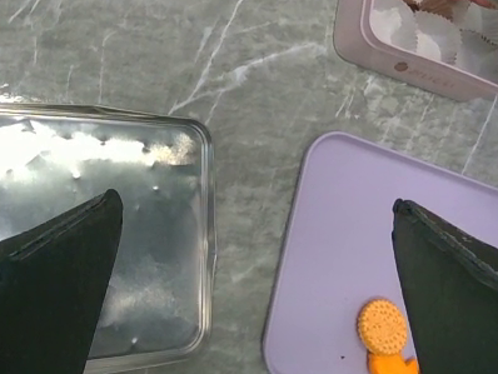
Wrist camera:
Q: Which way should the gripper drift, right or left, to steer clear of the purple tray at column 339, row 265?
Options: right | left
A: left
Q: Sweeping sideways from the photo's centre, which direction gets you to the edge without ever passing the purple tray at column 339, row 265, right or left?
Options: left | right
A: left
